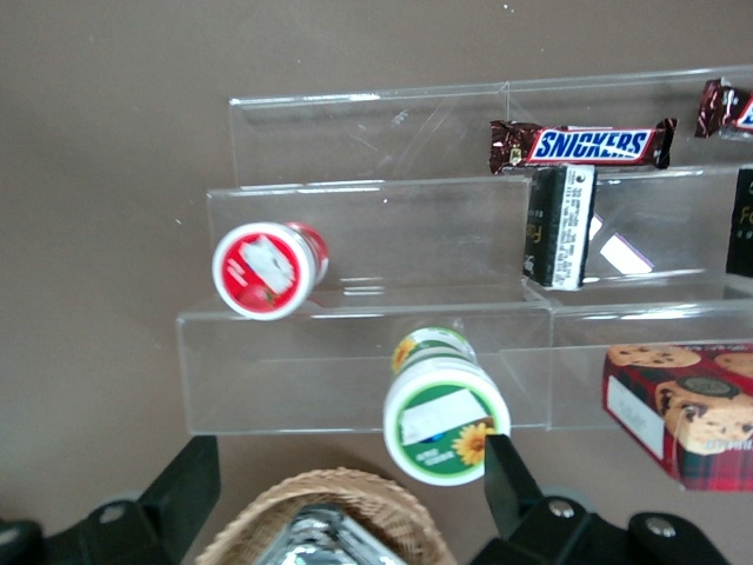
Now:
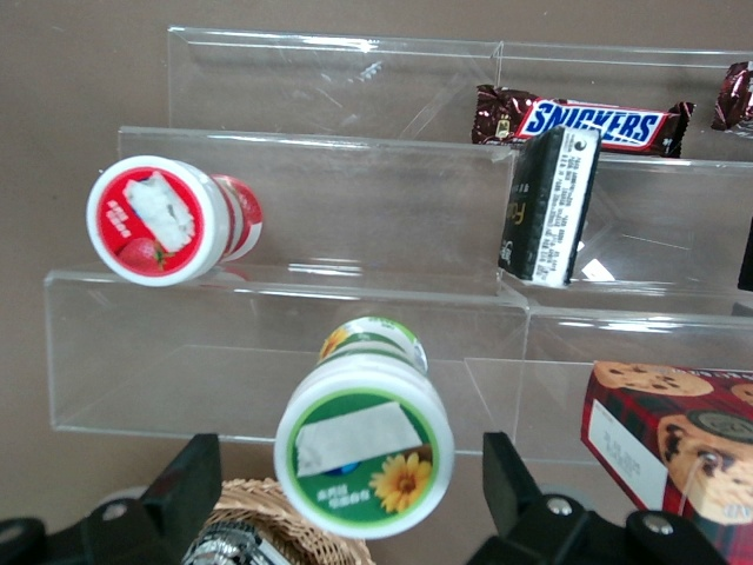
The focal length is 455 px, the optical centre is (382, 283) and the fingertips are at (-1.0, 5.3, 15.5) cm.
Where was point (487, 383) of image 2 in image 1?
[524, 369]
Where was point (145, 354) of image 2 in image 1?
[254, 371]
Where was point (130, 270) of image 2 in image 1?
[248, 310]
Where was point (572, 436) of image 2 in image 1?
[595, 405]
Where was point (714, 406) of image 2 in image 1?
[699, 373]
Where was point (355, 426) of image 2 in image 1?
[440, 408]
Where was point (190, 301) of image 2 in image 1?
[286, 327]
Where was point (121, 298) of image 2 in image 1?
[235, 330]
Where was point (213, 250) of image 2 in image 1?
[308, 288]
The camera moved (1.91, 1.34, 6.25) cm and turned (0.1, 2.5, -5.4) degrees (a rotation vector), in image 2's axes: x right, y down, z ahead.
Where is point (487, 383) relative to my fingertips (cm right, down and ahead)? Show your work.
Match in image 1: (524, 369)
Lens distortion: small
Corrected for the turn = (524, 369) rotated by (-0.1, -2.5, 5.4) degrees = (494, 381)
Shift in x = 494 - 487 = 7 px, too small to triangulate
Depth ~ 22.3 cm
Right of the camera = (x - centre x) * depth / focal length = (487 - 382) * 22.3 / 455 = 5.1 cm
Down from the camera = (y - centre y) * depth / focal length = (383 - 283) * 22.3 / 455 = 4.9 cm
From the fingertips = (right, down, depth) - fingertips = (5.1, 4.9, 22.3) - (-1.0, 5.3, 15.5) = (6.1, -0.4, 6.8) cm
Between the fingers? no
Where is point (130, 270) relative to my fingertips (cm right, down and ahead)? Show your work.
Match in image 1: (248, 310)
Lens distortion: small
Corrected for the turn = (248, 310) rotated by (-0.1, -2.5, 5.4) degrees = (224, 297)
Shift in x = 224 - 130 = 94 px
Pixels from centre = 224 - 382 = -158 px
Depth = (focal length * move right - pixels from centre * move ahead) / shift = (455 * 1.91 - (-158) * 6.25) / 94 = (869.05 - (-987.5)) / 94 = 1856.55 / 94 = 19.8 cm
Right of the camera = (x - centre x) * depth / focal length = (130 - 382) * 19.8 / 455 = -11.0 cm
Down from the camera = (y - centre y) * depth / focal length = (270 - 283) * 19.8 / 455 = -0.6 cm
From the fingertips = (right, down, depth) - fingertips = (-11.0, -0.6, 19.8) - (-1.0, 5.3, 15.5) = (-10.0, -5.9, 4.3) cm
Between the fingers? no
